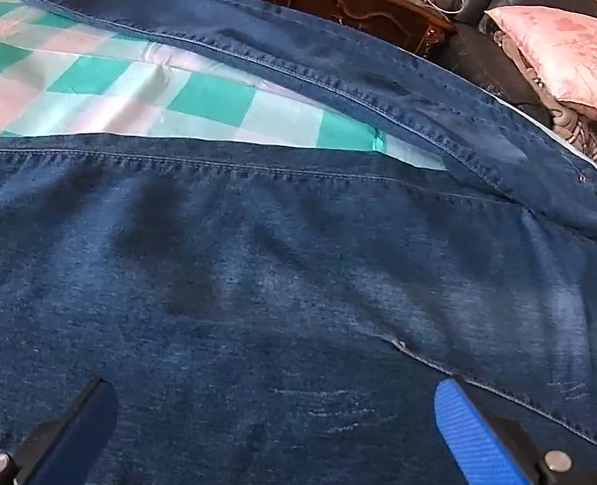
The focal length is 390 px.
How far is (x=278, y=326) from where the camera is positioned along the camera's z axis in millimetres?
178

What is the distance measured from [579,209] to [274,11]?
0.419m

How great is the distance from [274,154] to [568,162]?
457mm

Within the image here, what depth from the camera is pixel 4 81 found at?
0.749ft

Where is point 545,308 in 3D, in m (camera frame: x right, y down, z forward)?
(0.188, 0.045, 0.248)

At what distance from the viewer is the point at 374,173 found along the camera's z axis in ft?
0.870

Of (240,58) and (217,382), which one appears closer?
(217,382)

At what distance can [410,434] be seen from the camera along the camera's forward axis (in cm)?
16.2

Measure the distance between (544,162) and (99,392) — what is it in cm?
51.0

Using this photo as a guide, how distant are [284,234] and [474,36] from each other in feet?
3.502

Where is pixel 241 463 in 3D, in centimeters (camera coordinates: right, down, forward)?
(-2.2, 8.8, 13.6)

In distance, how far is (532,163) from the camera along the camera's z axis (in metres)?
0.389

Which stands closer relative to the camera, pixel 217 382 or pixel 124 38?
pixel 217 382

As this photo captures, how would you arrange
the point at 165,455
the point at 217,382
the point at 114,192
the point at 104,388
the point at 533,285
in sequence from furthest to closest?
the point at 533,285
the point at 114,192
the point at 217,382
the point at 165,455
the point at 104,388

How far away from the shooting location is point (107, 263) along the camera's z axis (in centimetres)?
17.1

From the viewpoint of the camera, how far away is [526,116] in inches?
20.96

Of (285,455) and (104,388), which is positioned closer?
(104,388)

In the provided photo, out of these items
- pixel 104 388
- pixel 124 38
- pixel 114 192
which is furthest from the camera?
pixel 124 38

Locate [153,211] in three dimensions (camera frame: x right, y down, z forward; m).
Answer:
(-0.077, -0.018, 0.198)

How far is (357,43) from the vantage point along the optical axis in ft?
1.437

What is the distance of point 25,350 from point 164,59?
0.872ft

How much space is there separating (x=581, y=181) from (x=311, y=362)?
49.0cm

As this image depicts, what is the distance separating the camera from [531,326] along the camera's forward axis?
0.232 meters
